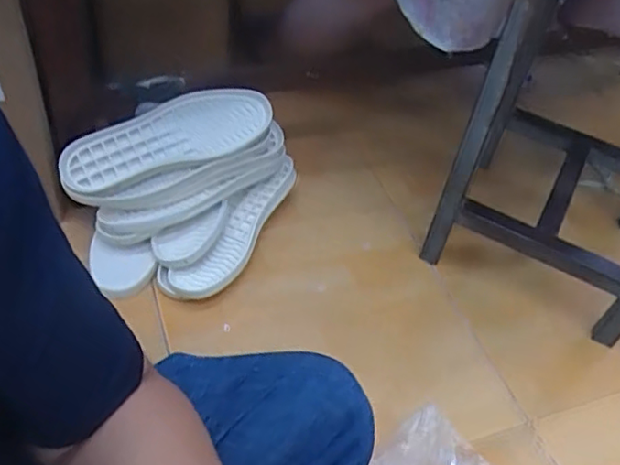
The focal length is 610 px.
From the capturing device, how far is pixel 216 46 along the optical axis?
3.132ft

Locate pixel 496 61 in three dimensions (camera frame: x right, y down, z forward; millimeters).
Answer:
(207, -189, 678)

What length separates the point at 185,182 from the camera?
0.859 metres

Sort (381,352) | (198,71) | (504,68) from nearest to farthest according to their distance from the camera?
(504,68) < (381,352) < (198,71)

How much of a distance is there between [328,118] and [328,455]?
0.794 metres

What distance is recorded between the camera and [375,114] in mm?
1157

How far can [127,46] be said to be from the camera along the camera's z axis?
2.797 ft

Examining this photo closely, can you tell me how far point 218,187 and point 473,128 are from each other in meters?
0.364

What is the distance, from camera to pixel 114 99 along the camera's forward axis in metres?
0.828

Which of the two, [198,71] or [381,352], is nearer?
[381,352]

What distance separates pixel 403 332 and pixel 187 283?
0.300 meters

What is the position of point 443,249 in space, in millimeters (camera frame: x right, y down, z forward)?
(202, 26, 924)

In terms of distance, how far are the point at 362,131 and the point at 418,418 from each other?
0.613m

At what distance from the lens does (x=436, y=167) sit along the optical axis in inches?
45.08

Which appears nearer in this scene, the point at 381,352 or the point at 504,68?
the point at 504,68

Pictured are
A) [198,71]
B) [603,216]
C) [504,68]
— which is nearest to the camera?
[504,68]

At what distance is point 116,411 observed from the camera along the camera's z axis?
0.326 m

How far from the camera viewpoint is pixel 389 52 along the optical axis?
1.070 meters

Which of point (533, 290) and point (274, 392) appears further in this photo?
point (533, 290)

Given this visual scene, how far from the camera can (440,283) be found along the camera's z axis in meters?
0.921

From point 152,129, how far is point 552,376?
0.642 m

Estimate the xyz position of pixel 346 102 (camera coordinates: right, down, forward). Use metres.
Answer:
(0.069, -0.247, 1.156)

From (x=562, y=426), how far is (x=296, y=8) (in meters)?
0.798
